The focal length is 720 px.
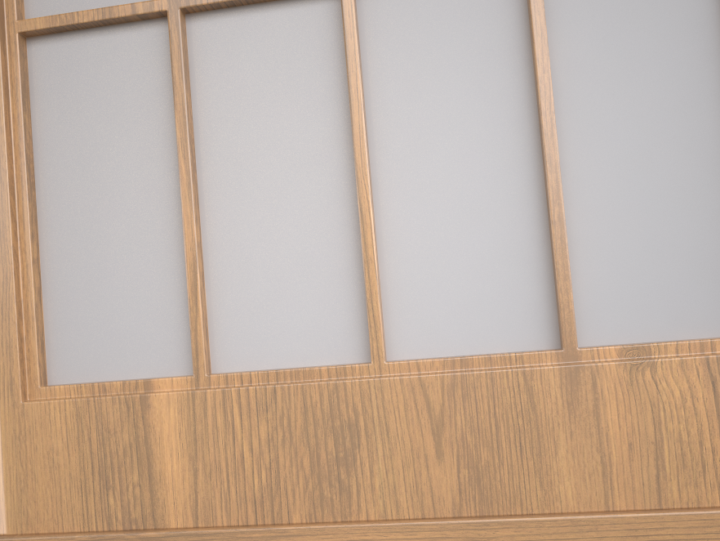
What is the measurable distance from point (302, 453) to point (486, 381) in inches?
5.5

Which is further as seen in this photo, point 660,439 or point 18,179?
point 18,179

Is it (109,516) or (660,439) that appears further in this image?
(109,516)

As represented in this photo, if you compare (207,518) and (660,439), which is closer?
(660,439)

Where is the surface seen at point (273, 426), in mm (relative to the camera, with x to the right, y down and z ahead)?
(-62, 111, 515)

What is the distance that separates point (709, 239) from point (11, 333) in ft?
11.6

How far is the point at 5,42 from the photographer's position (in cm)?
56

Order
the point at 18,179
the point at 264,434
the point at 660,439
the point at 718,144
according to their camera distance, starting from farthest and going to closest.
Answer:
the point at 718,144
the point at 18,179
the point at 264,434
the point at 660,439

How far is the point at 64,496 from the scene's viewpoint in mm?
537

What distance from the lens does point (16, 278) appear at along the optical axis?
552 mm

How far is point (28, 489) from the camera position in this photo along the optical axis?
54cm

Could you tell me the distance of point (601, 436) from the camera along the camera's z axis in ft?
1.59

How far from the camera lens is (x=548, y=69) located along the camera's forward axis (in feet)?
1.66

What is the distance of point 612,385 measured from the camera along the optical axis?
48cm

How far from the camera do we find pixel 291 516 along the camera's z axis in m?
0.51

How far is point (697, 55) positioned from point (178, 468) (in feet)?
11.7

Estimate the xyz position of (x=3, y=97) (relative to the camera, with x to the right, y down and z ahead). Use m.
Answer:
(-0.27, -0.13, 0.55)

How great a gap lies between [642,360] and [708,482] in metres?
0.09

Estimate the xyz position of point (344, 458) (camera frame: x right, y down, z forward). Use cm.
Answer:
(-1, 13, 51)

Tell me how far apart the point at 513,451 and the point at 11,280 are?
1.28 feet

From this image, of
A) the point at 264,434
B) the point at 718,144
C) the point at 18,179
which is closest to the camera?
the point at 264,434

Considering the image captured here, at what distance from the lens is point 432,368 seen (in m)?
0.51

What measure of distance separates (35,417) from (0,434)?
0.03 meters
